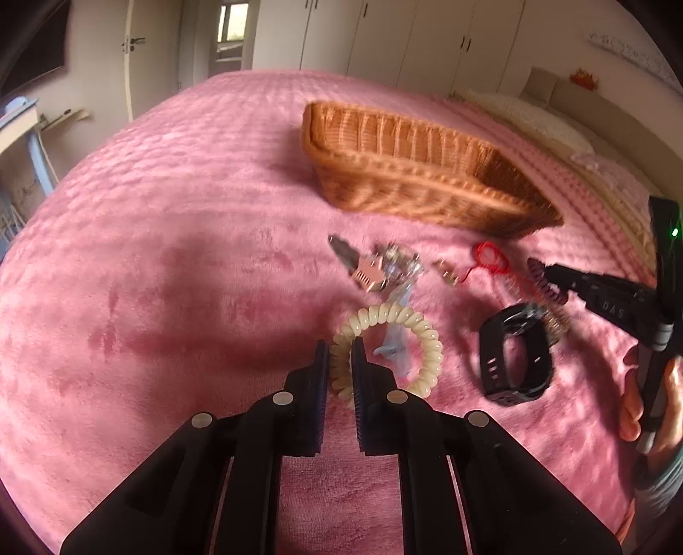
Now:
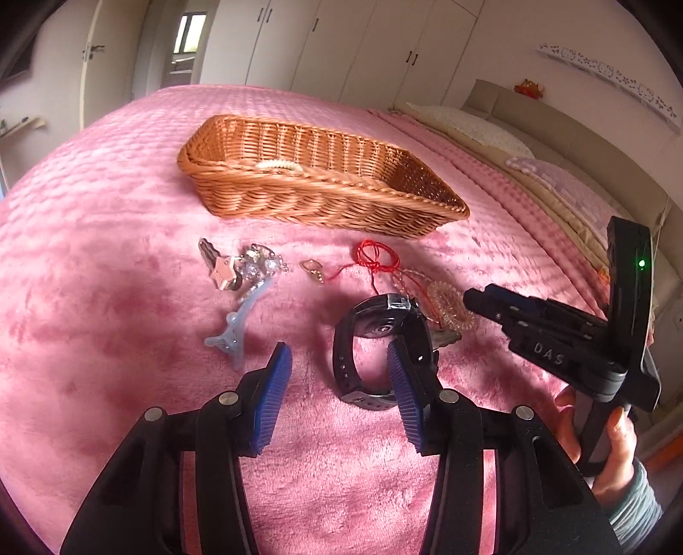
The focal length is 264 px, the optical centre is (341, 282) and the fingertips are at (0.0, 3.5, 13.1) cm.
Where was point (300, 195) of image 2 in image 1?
[425, 193]
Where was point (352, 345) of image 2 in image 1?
[502, 349]
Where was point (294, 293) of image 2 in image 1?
[435, 296]
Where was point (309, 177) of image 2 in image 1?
[436, 177]
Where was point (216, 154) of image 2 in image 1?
[325, 142]
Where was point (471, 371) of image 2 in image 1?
[567, 371]
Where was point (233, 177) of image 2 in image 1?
[374, 172]
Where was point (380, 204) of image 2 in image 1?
[489, 205]
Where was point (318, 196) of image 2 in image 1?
[440, 195]
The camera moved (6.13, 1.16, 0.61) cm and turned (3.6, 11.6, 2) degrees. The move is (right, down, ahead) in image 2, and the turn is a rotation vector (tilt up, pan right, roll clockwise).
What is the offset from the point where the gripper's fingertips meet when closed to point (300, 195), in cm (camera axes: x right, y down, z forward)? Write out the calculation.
In image 1: (425, 193)
Lens distortion: too large to triangulate
Depth ≈ 20.0 cm
Right of the camera ≈ -3.2 cm
Down from the camera ≈ -7.0 cm
From the fingertips = (right, down, depth) − fingertips = (-3.2, -7.0, 20.0) − (0.0, 3.5, 13.1) = (-3.2, -10.5, 6.9) cm
Between the fingers? no
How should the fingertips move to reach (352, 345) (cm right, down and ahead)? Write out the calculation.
In image 1: (502, 349)
Lens distortion: too large to triangulate
Depth ≈ 13.3 cm
Right of the camera = (x − centre x) × depth ÷ focal length = (352 − 341) × 13.3 ÷ 264 = 0.6 cm
Down from the camera = (y − centre y) × depth ÷ focal length = (345 − 282) × 13.3 ÷ 264 = 3.2 cm
From the fingertips = (right, down, depth) − fingertips = (0.6, 3.2, 13.3) − (0.0, 3.5, 13.1) = (0.6, -0.3, 0.2) cm
Between the fingers? yes
